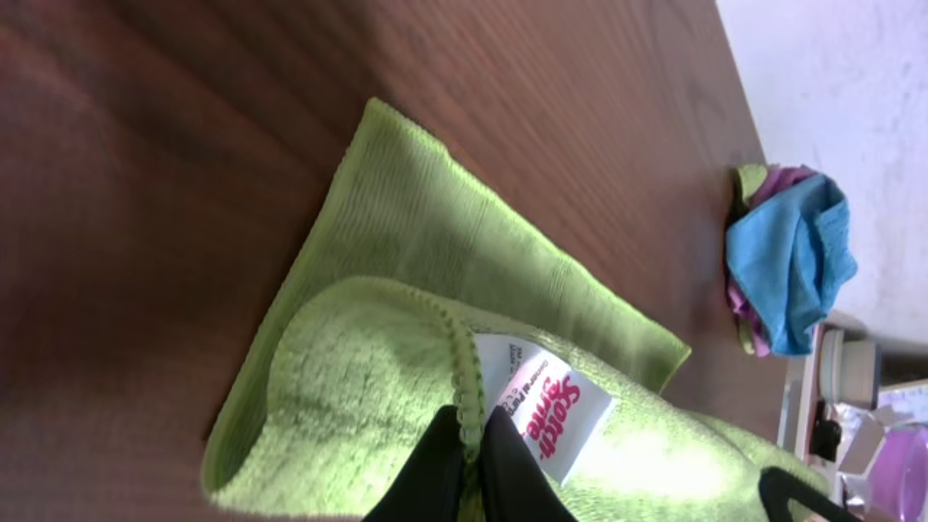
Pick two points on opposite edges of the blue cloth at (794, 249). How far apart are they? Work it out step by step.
True span ≈ 12.7 cm
Opposite edges: (768, 200), (827, 309)
Span in pixels = sqrt((827 - 768)^2 + (309 - 200)^2) = 124 px
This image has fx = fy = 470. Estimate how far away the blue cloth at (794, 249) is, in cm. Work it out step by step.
Distance = focal length * true span / span in pixels = 470 * 12.7 / 124 = 48.1 cm
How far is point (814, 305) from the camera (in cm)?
45.4
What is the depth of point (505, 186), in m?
0.216
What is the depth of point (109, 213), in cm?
10.9
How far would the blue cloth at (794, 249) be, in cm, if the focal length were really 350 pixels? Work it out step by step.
Distance = focal length * true span / span in pixels = 350 * 12.7 / 124 = 35.8 cm
